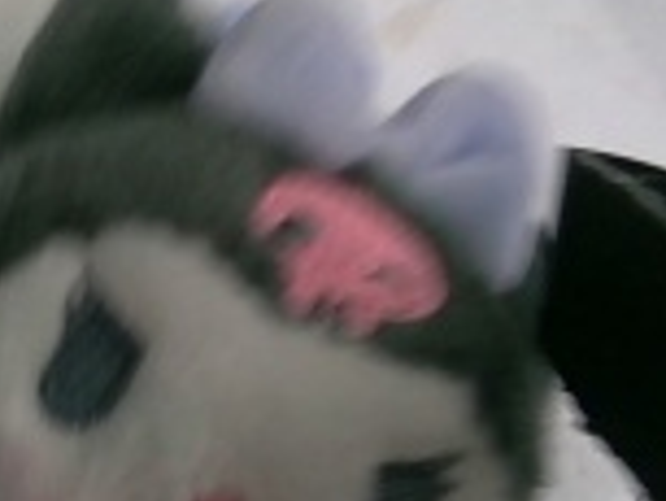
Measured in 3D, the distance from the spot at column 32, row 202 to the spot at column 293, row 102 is 1.0 in.
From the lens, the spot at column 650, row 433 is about 3.9 in away.
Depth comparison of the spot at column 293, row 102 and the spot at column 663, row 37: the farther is the spot at column 663, row 37.
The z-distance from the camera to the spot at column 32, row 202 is 3.3 in.
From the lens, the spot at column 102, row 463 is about 3.0 in away.
